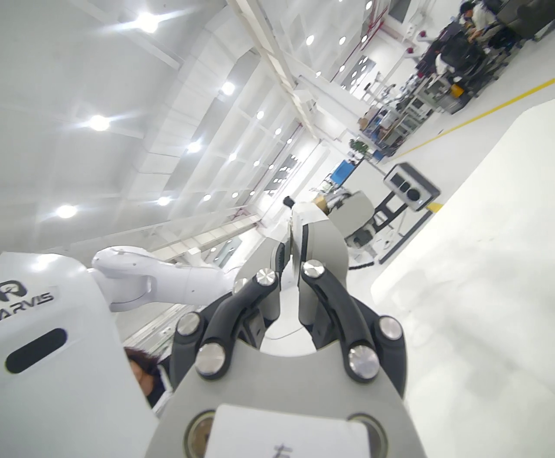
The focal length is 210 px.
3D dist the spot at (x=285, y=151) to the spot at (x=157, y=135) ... 4.00 metres
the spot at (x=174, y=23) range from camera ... 2.58 metres
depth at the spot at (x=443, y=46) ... 3.05 metres
